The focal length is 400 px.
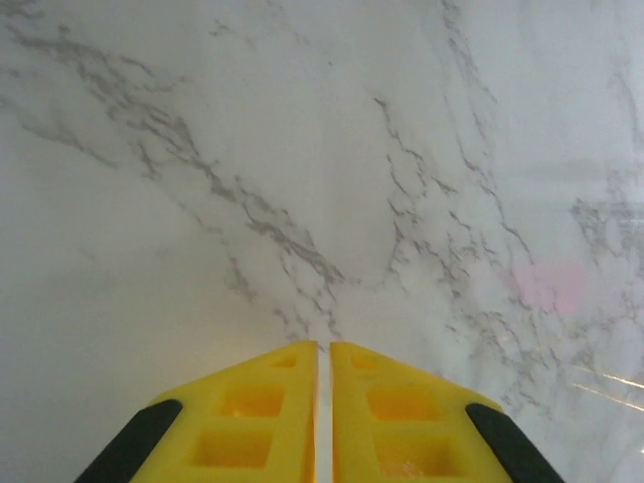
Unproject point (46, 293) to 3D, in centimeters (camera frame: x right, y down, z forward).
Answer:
(-4.9, 1.0, 7.0)

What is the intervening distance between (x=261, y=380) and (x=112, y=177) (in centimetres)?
4.8

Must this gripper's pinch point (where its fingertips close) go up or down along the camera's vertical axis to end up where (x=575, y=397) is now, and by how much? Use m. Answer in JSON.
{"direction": "down", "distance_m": 0.067}

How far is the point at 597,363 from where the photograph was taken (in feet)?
0.848

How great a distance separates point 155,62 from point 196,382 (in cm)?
6.2

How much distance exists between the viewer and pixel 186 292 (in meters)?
0.086

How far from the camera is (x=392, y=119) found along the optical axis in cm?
12.0

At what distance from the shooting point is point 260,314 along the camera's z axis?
98 mm

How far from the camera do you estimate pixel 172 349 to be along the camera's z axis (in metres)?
0.085

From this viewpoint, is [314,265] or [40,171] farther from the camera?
[314,265]

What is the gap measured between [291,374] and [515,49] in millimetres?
161

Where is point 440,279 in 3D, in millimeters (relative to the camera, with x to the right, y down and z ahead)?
(43, 14, 143)

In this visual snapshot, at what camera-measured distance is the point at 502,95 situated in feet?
0.519

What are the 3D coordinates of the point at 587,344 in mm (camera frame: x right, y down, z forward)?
(166, 65, 243)

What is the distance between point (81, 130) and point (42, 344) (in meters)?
0.040

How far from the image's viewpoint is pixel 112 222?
7.6 centimetres

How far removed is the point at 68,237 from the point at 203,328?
0.109 feet

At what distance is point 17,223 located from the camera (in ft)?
0.219

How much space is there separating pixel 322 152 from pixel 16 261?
7.1 cm

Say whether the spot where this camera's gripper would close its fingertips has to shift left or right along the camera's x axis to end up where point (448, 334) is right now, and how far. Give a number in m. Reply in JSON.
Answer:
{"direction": "right", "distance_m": 0.047}

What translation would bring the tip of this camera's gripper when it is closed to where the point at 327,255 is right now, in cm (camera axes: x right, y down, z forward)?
(0.1, -2.5, 1.4)

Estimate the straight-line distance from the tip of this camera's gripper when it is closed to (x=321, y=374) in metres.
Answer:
0.019

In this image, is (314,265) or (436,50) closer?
(314,265)

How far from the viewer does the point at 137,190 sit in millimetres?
78

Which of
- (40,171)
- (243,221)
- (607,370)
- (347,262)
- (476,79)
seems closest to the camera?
(40,171)

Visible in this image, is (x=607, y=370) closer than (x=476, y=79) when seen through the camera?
No

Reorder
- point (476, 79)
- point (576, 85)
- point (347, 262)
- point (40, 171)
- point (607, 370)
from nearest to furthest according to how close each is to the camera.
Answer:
1. point (40, 171)
2. point (347, 262)
3. point (476, 79)
4. point (576, 85)
5. point (607, 370)
